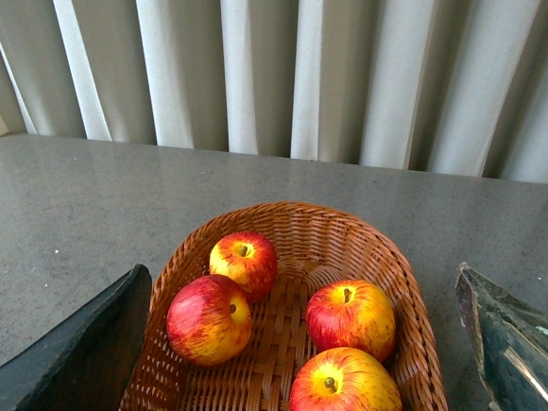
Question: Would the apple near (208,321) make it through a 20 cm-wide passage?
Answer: Yes

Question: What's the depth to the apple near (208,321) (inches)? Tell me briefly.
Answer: From the viewpoint of this photo, the apple near (208,321) is 11.5 in away.

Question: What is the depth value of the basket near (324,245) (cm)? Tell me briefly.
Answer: In camera coordinates, the basket near (324,245) has a depth of 44.4 cm.

